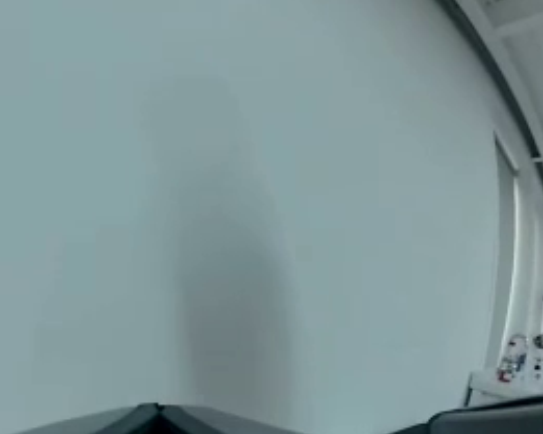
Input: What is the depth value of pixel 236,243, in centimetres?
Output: 58.0 centimetres or so.
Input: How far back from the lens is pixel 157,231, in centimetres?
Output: That's 48.0 centimetres.
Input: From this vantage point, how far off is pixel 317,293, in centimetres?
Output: Depth: 71.0 centimetres.
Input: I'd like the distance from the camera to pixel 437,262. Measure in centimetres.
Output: Roughly 115.0 centimetres from the viewpoint.
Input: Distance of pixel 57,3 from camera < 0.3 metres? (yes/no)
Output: no
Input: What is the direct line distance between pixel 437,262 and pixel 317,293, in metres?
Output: It comes to 0.667 metres.
